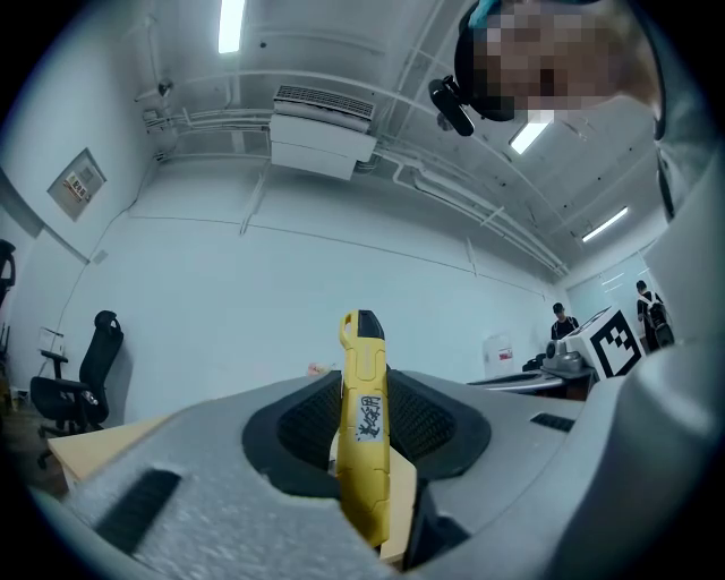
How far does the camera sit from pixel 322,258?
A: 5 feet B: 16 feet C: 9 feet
A
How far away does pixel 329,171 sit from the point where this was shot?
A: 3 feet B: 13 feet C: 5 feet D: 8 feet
C
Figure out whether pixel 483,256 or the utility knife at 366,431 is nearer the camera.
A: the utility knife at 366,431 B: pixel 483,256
A
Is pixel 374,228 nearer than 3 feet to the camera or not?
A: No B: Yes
A
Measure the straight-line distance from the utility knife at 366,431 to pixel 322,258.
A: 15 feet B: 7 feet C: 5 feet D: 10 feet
C
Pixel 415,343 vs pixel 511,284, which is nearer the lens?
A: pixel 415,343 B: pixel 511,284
A
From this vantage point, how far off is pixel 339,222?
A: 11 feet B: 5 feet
B
